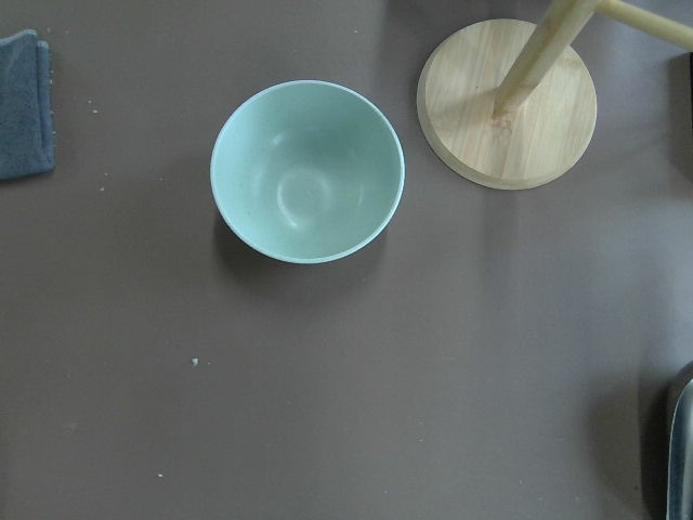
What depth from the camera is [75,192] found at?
396 millimetres

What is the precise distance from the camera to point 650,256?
40.2 cm

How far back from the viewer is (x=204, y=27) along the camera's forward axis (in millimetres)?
428

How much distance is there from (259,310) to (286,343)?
0.033 metres

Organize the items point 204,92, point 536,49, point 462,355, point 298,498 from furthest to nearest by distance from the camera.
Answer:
point 204,92 → point 462,355 → point 298,498 → point 536,49

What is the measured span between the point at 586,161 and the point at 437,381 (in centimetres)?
22.0

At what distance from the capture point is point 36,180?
0.396 metres

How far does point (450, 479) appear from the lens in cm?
36.4

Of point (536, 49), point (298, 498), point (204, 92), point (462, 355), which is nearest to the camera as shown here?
point (536, 49)

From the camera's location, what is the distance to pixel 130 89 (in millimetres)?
414

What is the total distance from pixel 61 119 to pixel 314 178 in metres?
0.214

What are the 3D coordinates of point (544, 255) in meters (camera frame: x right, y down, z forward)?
(0.157, -0.003, 0.399)

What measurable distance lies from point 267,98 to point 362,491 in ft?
0.952

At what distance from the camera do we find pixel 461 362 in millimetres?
381

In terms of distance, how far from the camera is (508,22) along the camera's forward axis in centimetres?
42.7

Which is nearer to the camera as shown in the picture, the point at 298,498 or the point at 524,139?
the point at 298,498

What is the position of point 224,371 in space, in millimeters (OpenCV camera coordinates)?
(-92, 84, 373)

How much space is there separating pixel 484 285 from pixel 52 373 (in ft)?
1.089

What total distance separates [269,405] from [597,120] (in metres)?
0.356

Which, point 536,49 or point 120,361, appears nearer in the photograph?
point 536,49

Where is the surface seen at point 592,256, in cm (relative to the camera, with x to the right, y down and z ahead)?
(19.6, -0.2, 40.1)

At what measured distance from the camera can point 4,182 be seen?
0.395 meters

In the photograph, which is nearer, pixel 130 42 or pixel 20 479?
pixel 20 479
